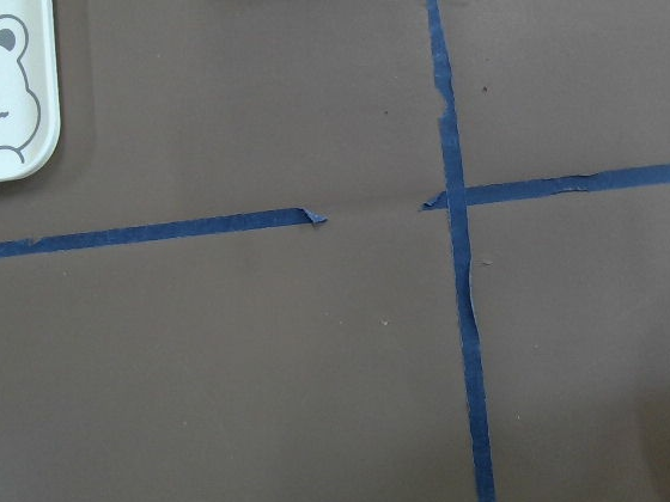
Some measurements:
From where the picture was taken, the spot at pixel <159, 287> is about 13.1 in away.
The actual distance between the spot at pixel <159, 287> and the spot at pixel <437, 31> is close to 8.6 in.
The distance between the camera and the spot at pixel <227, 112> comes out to 12.9 in.
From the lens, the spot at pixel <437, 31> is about 12.0 in away.
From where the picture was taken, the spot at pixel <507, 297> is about 11.6 in away.
